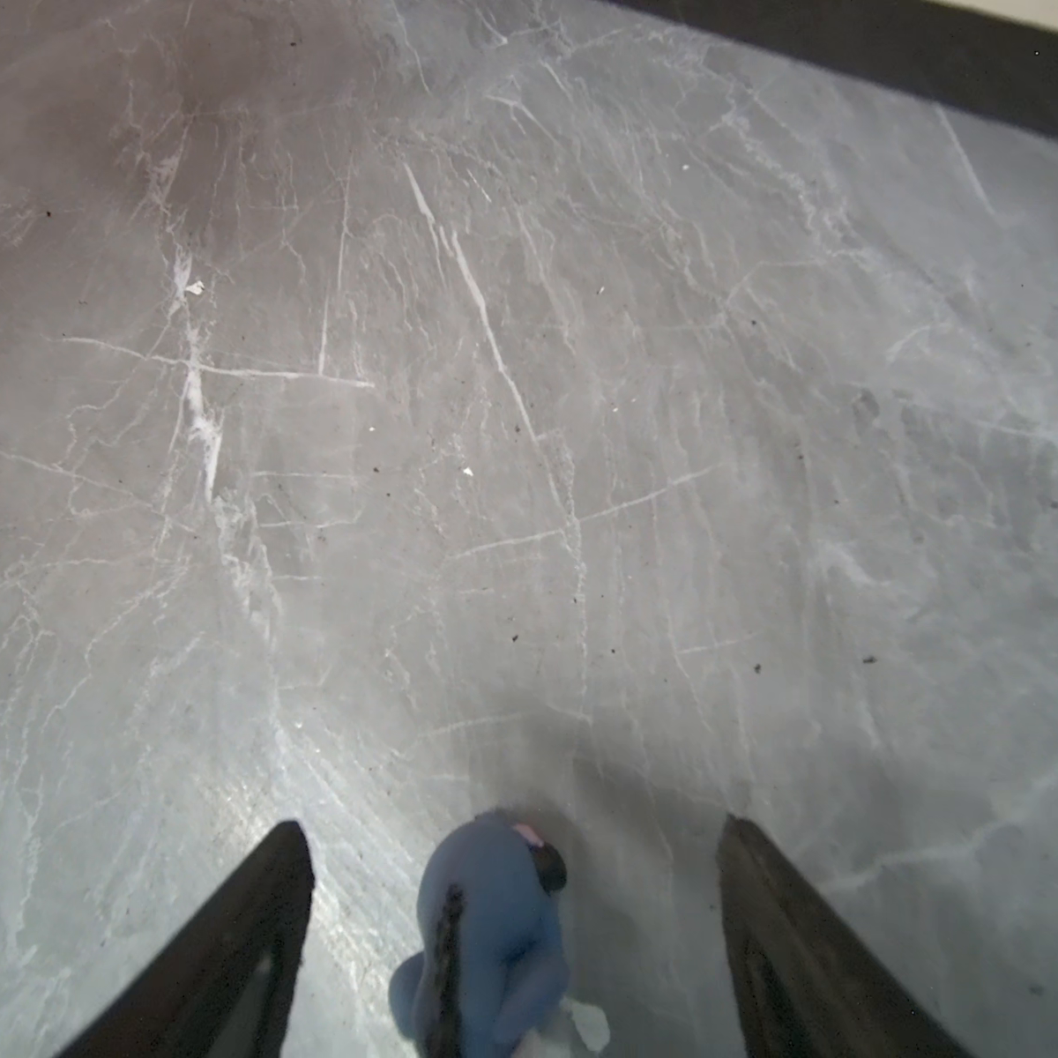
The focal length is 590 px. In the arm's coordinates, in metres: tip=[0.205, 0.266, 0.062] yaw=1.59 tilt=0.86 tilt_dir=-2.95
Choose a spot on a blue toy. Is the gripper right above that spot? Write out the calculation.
Blue toy: pixel (481, 986)
Spot straight below the gripper: (560, 828)
Error right in the picture ≈ -0.010 m
Error up in the picture ≈ -0.021 m
Picture right, in the arm's axes = (cos(yaw), sin(yaw)) = (cos(1.59), sin(1.59)) = (-0.019, 1.000)
Picture up, in the arm's axes = (-sin(yaw), cos(yaw)) = (-1.000, -0.019)
Move = error right · picture right + error up · picture up = -0.010 · (-0.019, 1.000) + (-0.021) · (-1.000, -0.019) = (0.021, -0.010) m
Goal = tip + move = (0.205, 0.266) + (0.021, -0.010) = (0.226, 0.256) m
Distance to move = √(0.021² + (-0.010)²) = 0.023 m
Lined up (within 0.02 m)? 0.023 ≥ 0.02, so no
